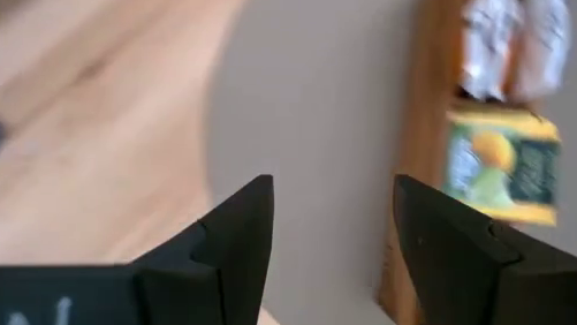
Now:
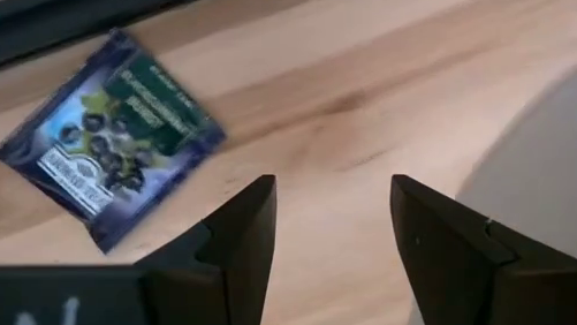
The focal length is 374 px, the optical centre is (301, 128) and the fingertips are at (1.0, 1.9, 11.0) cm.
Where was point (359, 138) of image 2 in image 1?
[111, 92]
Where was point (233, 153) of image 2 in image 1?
[20, 138]
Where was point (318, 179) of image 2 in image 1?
[95, 132]
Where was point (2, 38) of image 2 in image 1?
out of view
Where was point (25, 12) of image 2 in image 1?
out of view
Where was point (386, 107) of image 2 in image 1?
[123, 62]
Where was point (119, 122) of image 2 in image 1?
out of view
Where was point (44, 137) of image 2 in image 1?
out of view
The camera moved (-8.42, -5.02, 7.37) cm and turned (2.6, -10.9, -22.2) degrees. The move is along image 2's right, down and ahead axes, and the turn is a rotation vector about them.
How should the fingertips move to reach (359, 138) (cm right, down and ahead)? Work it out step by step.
In image 1: (111, 92)
Lens distortion: small
With the camera's turn undone = (111, 92) rotated by (-2.6, 10.9, 22.2) degrees = (215, 60)
Disparity in x = 215 − 359 = -144 px
Pixels from centre = 215 − 301 = -86 px
Depth = (focal length × move right − pixels from centre × move ahead) / disparity = (374 × (-8.42) − (-86) × 7.37) / (-144) = (-3149.08 − (-633.82)) / (-144) = -2515.26 / (-144) = 17.5 cm
Right of the camera = (x − centre x) × depth / focal length = (359 − 301) × 17.5 / 374 = 2.7 cm
Down from the camera = (y − centre y) × depth / focal length = (138 − 128) × 17.5 / 374 = 0.5 cm
Offset = (right, down, depth) − fingertips = (2.7, 0.5, 17.5) − (1.0, 1.9, 11.0) = (1.7, -1.4, 6.5) cm
Is that point where the fingertips would close? no
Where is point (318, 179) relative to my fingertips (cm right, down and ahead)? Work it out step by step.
In image 1: (95, 132)
Lens distortion: small
With the camera's turn undone = (95, 132) rotated by (-2.6, 10.9, 22.2) degrees = (188, 89)
Disparity in x = 188 − 318 = -130 px
Pixels from centre = 188 − 301 = -113 px
Depth = (focal length × move right − pixels from centre × move ahead) / disparity = (374 × (-8.42) − (-113) × 7.37) / (-130) = (-3149.08 − (-832.81)) / (-130) = -2316.27 / (-130) = 17.8 cm
Right of the camera = (x − centre x) × depth / focal length = (318 − 301) × 17.8 / 374 = 0.8 cm
Down from the camera = (y − centre y) × depth / focal length = (179 − 128) × 17.8 / 374 = 2.4 cm
Offset = (right, down, depth) − fingertips = (0.8, 2.4, 17.8) − (1.0, 1.9, 11.0) = (-0.2, 0.5, 6.8) cm
Is that point where the fingertips would close? no
